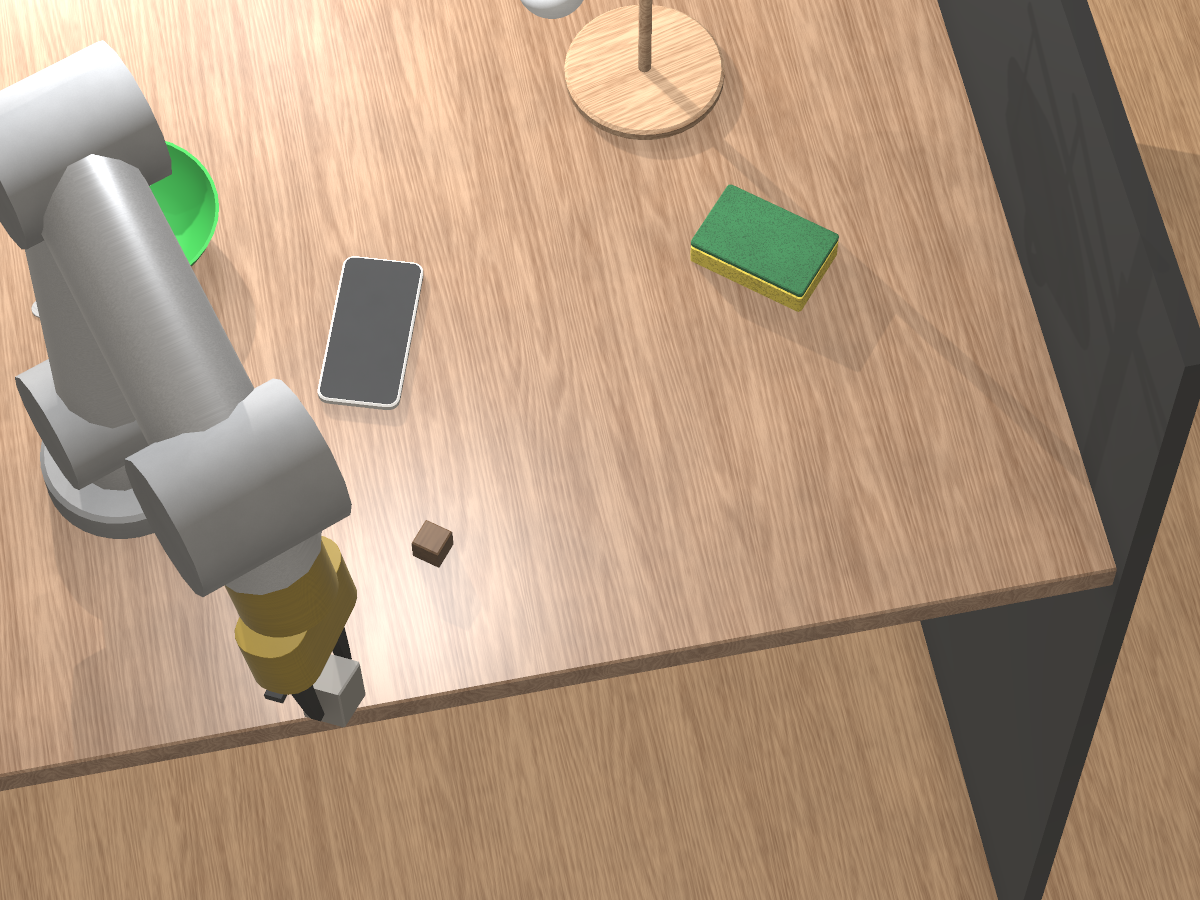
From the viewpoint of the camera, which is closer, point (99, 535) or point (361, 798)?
point (99, 535)

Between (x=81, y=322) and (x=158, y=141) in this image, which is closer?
(x=158, y=141)

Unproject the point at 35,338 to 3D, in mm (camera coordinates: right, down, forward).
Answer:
(-481, -95, 2739)

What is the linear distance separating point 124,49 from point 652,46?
47.4 cm

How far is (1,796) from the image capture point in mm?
3438

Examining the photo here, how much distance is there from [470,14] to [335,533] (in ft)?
1.769

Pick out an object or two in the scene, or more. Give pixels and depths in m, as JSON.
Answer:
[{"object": "sponge", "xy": [764, 247], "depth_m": 2.745}]

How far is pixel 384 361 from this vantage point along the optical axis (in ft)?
8.915

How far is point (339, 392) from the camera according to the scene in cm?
270.3

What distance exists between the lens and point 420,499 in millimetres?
2662

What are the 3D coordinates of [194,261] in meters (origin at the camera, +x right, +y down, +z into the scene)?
(-0.343, -0.160, 2.722)

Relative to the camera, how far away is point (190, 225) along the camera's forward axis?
9.128ft

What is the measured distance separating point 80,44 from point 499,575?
660mm

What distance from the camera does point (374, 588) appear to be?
2.622 m

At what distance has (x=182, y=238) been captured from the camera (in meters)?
2.782

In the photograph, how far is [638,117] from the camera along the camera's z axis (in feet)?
9.291

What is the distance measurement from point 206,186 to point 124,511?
12.59 inches

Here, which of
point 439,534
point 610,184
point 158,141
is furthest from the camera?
point 610,184
